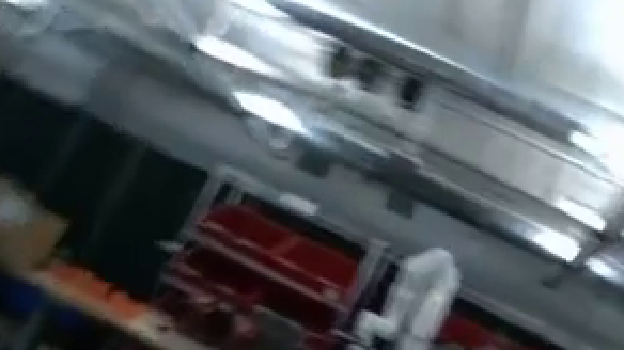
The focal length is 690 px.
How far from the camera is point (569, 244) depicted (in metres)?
4.533

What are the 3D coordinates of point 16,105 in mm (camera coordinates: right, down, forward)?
(-1819, -411, 4719)

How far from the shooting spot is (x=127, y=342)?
345.4cm

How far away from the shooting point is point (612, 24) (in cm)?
305.5

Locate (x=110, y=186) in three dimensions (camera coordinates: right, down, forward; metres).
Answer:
(-1.209, 0.088, 4.472)

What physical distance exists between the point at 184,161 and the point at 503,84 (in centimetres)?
224.1

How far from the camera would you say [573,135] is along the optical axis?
3.607m

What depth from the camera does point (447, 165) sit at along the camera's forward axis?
15.426ft

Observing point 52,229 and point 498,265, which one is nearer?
point 52,229

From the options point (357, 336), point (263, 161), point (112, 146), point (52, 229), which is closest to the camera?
point (357, 336)

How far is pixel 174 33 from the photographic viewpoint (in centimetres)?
473.3

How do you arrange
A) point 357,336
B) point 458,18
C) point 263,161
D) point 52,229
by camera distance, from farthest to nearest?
point 263,161 > point 458,18 > point 52,229 > point 357,336

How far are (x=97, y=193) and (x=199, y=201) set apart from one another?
2.015ft

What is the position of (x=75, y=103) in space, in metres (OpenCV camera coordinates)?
(-1.518, -0.448, 4.900)

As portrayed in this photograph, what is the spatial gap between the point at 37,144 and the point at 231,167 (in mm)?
1187

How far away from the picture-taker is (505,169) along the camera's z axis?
4.500 meters

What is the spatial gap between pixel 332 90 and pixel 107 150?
1.445 m

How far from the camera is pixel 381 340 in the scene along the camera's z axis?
8.890 ft

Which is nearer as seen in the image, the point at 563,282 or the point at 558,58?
the point at 558,58

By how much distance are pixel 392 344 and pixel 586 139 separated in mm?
1716

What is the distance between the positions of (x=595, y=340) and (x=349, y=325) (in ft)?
6.258

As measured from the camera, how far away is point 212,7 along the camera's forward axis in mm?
4541

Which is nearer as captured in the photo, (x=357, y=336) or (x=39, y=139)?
(x=357, y=336)
